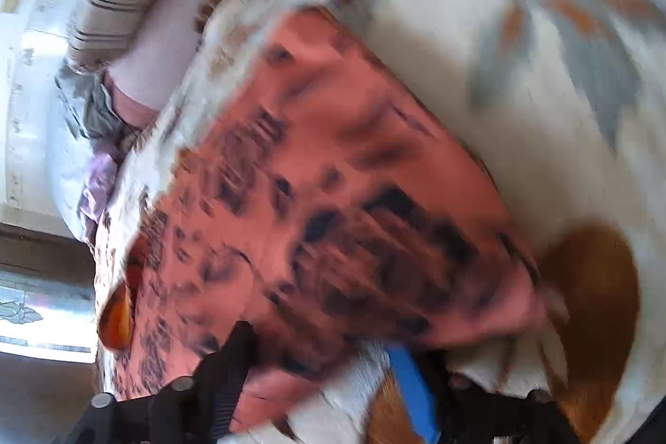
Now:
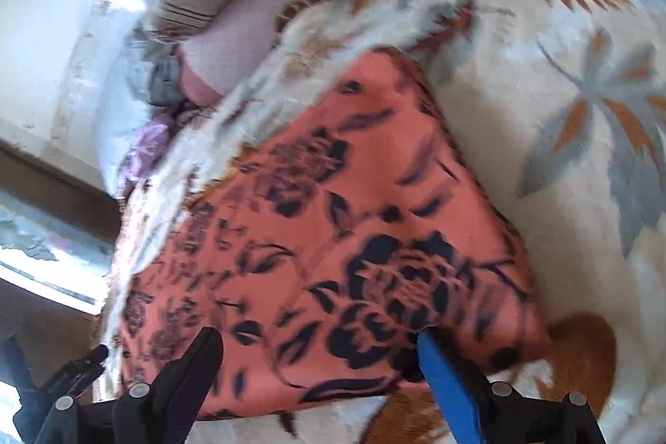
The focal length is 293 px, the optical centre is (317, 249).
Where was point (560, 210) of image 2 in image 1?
[522, 118]
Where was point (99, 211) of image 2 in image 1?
[71, 259]
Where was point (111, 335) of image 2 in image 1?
[109, 378]
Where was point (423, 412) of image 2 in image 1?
hidden
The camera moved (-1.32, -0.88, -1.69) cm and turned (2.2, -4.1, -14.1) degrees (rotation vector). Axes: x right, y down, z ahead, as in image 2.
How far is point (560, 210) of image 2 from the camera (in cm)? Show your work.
Same point in image 1: (522, 118)
Lens distortion: too large to triangulate
Estimated depth ~ 9.6 cm
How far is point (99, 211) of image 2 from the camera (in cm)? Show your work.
Same point in image 1: (71, 259)
Lens distortion: too large to triangulate
Estimated depth ~ 110.9 cm
